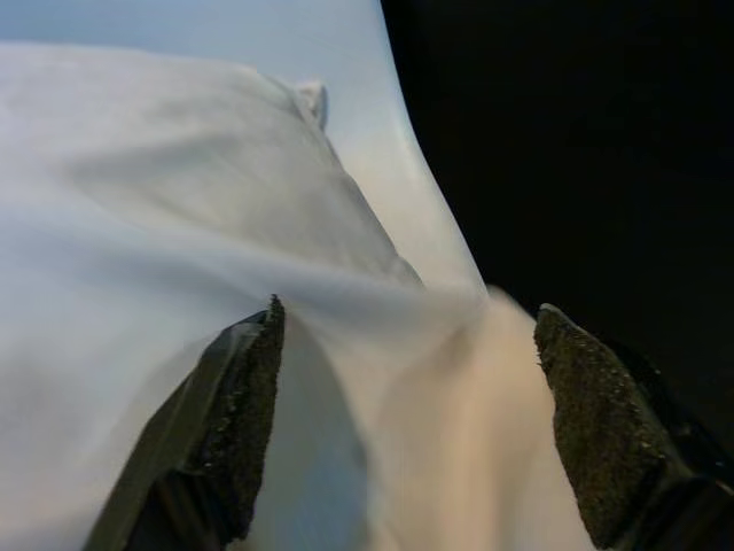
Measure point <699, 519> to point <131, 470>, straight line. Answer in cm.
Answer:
Roughly 8.5 centimetres.
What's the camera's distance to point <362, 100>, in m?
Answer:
I'd estimate 0.449 metres.
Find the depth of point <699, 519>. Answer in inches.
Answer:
It's roughly 2.7 inches from the lens.
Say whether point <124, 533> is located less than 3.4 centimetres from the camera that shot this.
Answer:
no
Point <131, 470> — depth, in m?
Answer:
Estimated at 0.069 metres.
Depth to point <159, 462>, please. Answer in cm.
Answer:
Around 6.9 centimetres.
